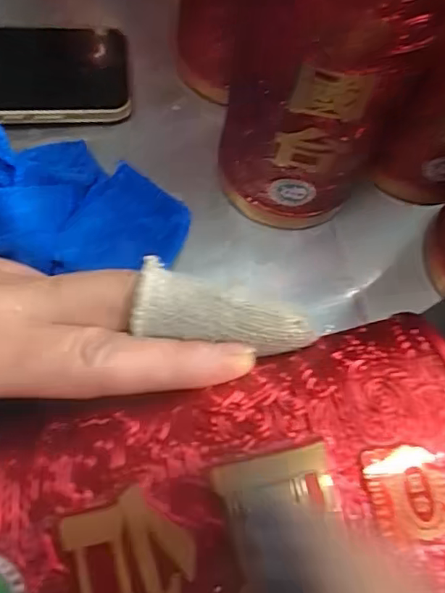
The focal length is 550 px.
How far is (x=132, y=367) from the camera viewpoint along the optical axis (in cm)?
15.8

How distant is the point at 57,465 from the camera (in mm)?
153

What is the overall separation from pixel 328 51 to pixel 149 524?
167mm

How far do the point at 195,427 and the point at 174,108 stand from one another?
25.5 centimetres

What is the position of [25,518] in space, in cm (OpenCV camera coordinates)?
(-5.0, 5.6, 14.7)

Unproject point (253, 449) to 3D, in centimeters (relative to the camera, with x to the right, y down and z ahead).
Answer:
(0.8, 3.8, 14.6)

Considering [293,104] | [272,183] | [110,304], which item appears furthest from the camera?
[272,183]

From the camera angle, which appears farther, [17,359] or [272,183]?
[272,183]

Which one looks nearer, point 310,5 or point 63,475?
point 63,475

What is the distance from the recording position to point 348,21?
182mm

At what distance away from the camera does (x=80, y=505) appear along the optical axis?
14.6 centimetres

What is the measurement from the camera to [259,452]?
0.146 meters

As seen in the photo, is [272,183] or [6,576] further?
[272,183]

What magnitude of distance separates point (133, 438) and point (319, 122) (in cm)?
15.4

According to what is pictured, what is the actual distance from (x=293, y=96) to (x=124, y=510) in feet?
0.553

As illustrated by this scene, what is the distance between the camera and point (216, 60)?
0.319 m

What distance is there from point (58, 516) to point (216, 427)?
0.148 feet

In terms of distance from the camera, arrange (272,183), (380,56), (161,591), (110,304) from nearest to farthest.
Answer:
(161,591), (110,304), (380,56), (272,183)

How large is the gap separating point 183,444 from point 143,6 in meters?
0.369

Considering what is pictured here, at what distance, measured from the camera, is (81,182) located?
0.296 metres

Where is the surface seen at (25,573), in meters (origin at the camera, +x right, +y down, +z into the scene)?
(-0.048, 0.066, 0.141)

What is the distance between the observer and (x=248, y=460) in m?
0.145

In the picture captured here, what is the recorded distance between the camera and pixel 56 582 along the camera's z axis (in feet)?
0.460
